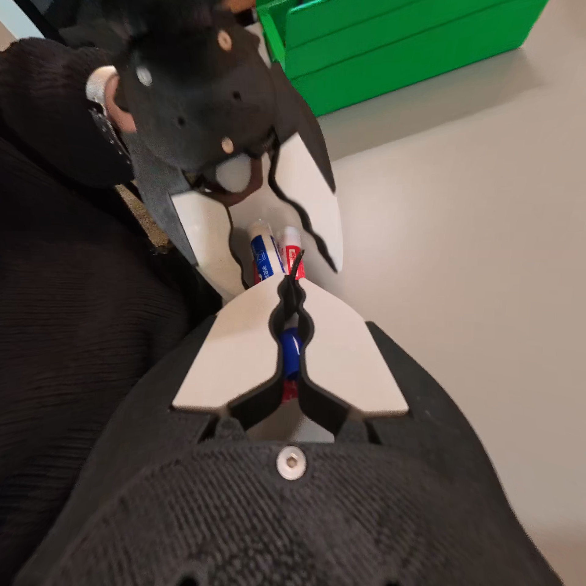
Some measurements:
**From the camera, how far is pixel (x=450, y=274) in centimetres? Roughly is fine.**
20cm.

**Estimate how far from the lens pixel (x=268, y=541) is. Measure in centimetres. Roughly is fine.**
That's 4cm.

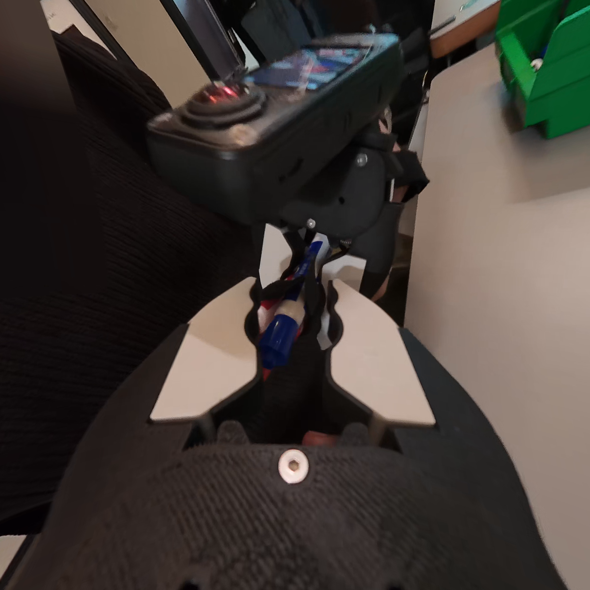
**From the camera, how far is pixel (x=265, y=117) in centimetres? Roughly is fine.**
7cm.

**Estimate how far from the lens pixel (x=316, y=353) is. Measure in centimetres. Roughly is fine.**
That's 26cm.

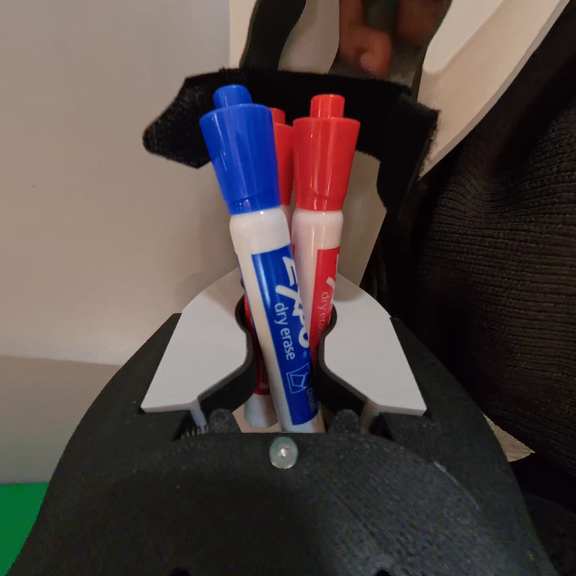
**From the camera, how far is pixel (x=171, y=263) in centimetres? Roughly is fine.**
14cm.

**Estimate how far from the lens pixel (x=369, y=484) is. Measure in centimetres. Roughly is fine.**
That's 5cm.

